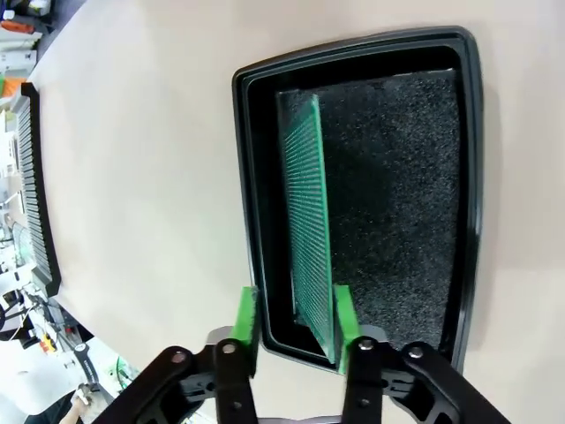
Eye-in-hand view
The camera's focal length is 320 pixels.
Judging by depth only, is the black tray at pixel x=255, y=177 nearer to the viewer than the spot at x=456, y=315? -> Nope
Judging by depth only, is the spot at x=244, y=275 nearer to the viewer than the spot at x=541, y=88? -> Nope
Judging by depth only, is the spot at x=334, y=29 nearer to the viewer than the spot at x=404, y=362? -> Nope
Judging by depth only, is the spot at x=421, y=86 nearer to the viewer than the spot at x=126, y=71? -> Yep
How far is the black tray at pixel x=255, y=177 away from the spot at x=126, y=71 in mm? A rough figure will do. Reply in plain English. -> The black tray at pixel x=255, y=177 and the spot at x=126, y=71 are 237 mm apart.
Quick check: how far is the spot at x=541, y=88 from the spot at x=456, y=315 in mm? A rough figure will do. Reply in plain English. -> From the spot at x=541, y=88 to the spot at x=456, y=315 it is 129 mm.
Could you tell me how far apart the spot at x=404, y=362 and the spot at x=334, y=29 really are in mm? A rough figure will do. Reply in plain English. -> The spot at x=404, y=362 and the spot at x=334, y=29 are 185 mm apart.
